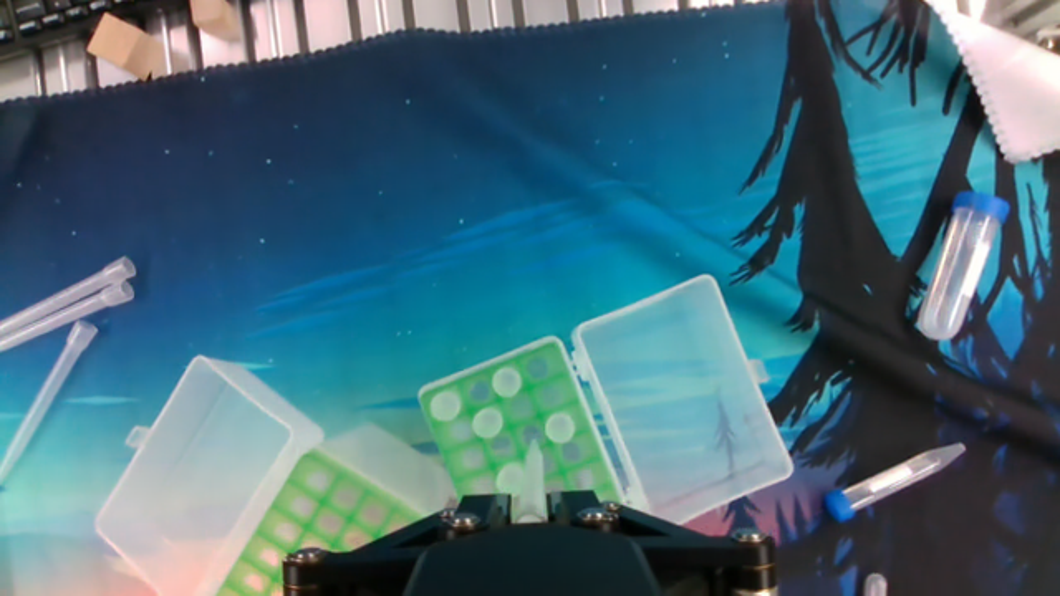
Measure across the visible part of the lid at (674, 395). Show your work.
Real span ≈ 15.9 cm
Edges: (636, 303), (720, 504)
Span in the image = √((720 − 636)² + (504 − 303)²) = 218 px
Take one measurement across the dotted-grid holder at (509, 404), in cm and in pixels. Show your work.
Real span ≈ 8.5 cm
Edges: (449, 472), (591, 415)
Span in the image = √((591 − 449)² + (472 − 415)²) = 153 px
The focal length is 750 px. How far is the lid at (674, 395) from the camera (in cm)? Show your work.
Depth = focal length × real span / span in the image = 750 × 15.9 / 218 = 54.7 cm
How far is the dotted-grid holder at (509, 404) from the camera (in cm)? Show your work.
Depth = focal length × real span / span in the image = 750 × 8.5 / 153 = 41.7 cm
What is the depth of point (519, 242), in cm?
54.9
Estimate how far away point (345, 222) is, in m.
0.55
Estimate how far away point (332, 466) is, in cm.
41.9
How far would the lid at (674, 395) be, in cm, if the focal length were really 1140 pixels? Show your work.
Depth = focal length × real span / span in the image = 1140 × 15.9 / 218 = 83.1 cm
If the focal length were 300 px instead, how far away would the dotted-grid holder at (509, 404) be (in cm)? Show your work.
Depth = focal length × real span / span in the image = 300 × 8.5 / 153 = 16.7 cm
